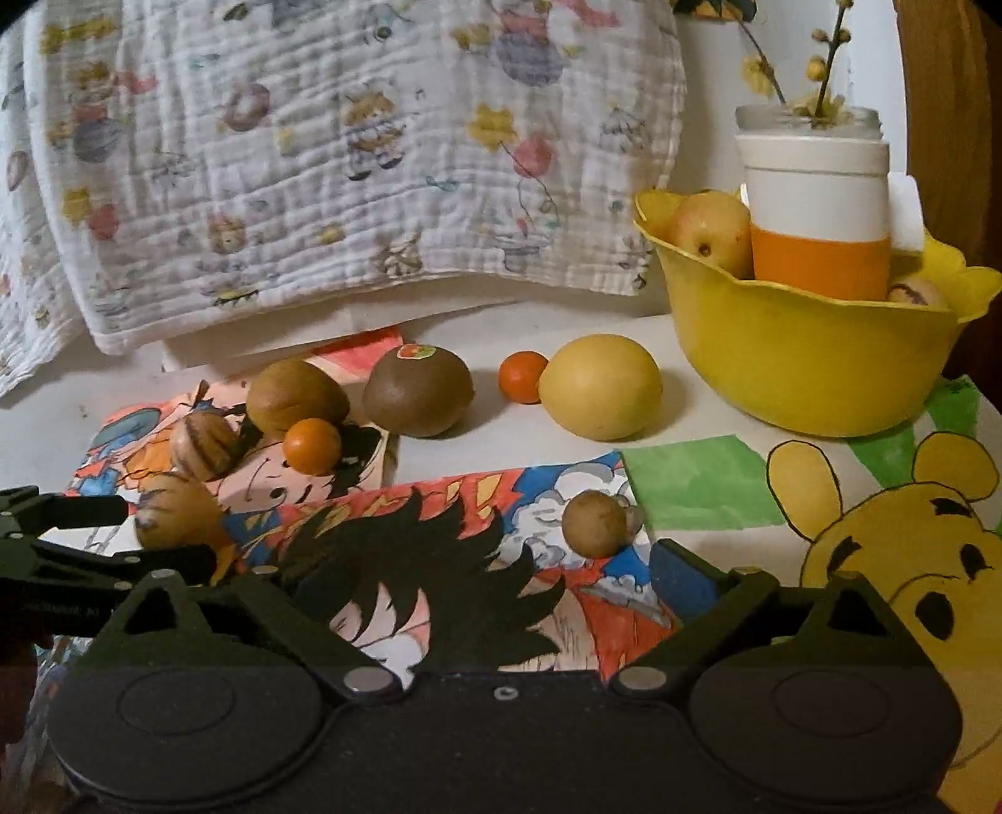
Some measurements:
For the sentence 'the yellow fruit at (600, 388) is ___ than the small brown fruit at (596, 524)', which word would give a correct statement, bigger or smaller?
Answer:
Bigger.
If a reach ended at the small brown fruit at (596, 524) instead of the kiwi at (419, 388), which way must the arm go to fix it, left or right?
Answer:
Left.
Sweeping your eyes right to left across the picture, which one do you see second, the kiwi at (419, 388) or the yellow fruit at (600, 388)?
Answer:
The kiwi.
